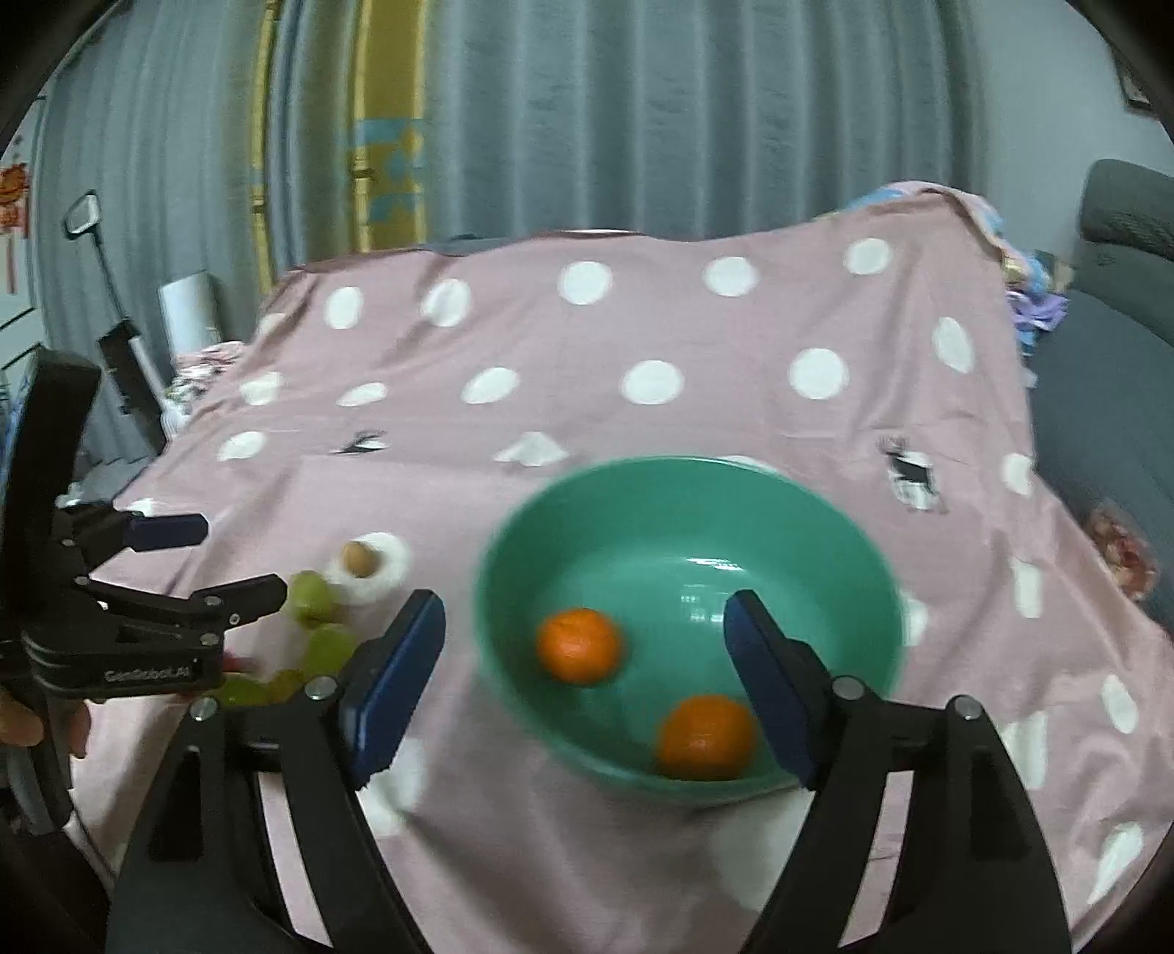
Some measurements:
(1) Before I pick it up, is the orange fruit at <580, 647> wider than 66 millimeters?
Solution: No.
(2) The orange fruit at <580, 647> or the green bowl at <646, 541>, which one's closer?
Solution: The orange fruit.
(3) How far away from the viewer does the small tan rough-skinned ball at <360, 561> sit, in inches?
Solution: 11.4 inches.
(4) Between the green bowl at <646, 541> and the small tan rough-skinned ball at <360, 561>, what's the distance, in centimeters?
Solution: 20.2 centimeters.
